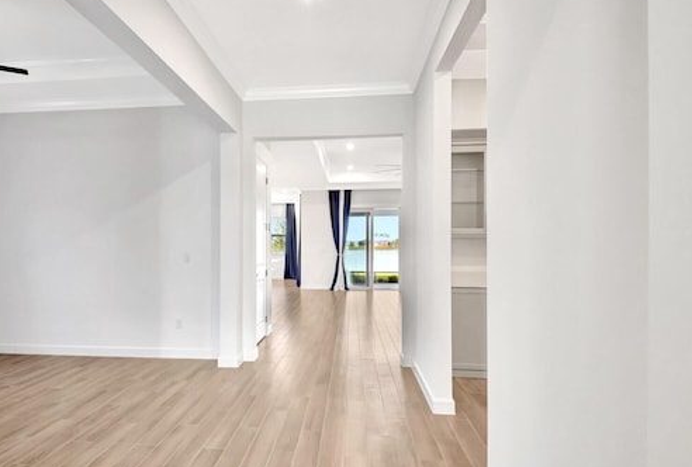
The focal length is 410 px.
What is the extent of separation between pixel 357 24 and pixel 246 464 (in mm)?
3054

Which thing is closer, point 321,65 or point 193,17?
point 193,17

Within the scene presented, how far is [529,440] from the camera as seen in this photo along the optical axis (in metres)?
1.49

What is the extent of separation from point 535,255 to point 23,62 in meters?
4.92

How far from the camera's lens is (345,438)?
2647 mm

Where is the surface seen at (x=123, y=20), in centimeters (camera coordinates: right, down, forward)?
(-114, -108, 202)

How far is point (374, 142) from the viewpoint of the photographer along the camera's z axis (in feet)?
23.0

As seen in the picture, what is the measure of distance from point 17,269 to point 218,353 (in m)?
2.55

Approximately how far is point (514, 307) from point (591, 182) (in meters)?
0.67

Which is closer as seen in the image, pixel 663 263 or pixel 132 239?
pixel 663 263

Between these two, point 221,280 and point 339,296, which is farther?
point 339,296

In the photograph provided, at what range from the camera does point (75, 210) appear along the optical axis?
14.4 ft

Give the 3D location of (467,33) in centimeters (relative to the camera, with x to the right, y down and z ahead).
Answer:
(72, -121, 259)

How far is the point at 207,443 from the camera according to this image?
2512mm

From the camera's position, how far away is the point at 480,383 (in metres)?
3.82

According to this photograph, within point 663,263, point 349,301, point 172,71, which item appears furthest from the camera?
point 349,301

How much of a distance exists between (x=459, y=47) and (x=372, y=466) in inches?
103

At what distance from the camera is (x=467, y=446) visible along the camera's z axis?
8.57 feet

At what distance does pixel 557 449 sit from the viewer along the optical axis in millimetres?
1298

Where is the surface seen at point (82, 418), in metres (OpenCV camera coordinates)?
(-1.91, 1.34, 2.82)

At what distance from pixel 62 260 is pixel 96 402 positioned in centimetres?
205

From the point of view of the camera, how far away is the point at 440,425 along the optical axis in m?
2.90

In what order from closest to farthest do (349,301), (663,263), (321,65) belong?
(663,263) < (321,65) < (349,301)
